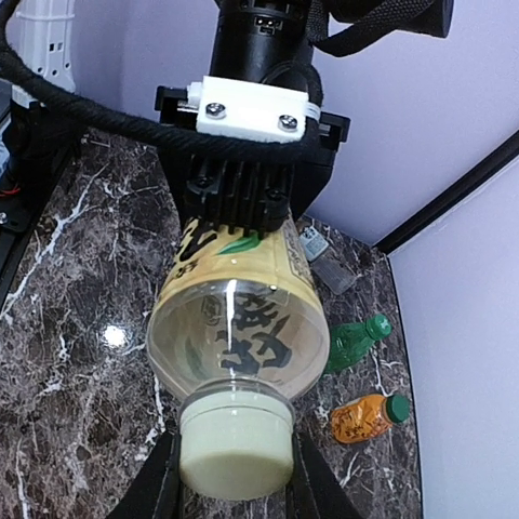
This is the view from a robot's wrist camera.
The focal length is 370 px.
<question>If a cursor that belongs on the cap at (237,451) sat on the green bottle at (351,340) instead, which way would it be off, left or right?
A) left B) right</question>
<answer>B) right</answer>
<question>Which direction in the camera image, left or right, would you advise sending the gripper so it ends up farther from the green bottle at (351,340)?
A) left B) right</question>
<answer>A) left</answer>
